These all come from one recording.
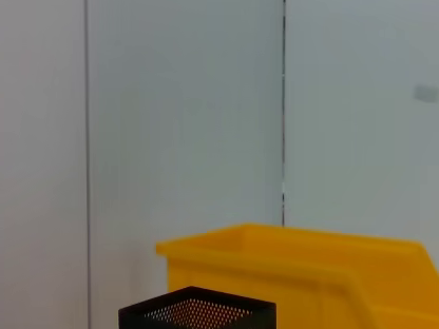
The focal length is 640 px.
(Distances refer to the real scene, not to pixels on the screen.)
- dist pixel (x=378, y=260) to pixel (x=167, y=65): 12.2 in
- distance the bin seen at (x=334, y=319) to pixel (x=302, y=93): 20.5 in
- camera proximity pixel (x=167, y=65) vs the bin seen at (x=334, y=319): the bin seen at (x=334, y=319)
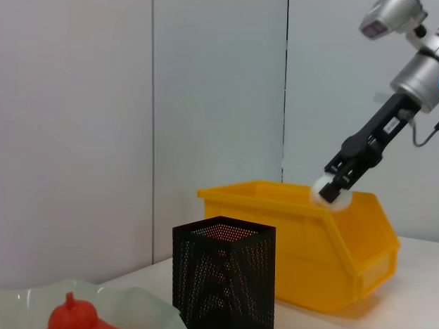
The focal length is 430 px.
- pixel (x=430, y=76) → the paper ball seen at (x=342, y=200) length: 6.6 in
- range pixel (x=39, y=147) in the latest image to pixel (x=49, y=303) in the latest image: 7.1 in
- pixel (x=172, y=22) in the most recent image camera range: 25.2 in
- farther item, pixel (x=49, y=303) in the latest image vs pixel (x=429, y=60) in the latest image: pixel (x=429, y=60) in the latest image
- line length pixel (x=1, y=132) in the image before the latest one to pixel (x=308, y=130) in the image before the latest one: 20.1 in
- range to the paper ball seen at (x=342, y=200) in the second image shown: 20.5 in
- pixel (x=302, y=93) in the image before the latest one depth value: 36.9 in
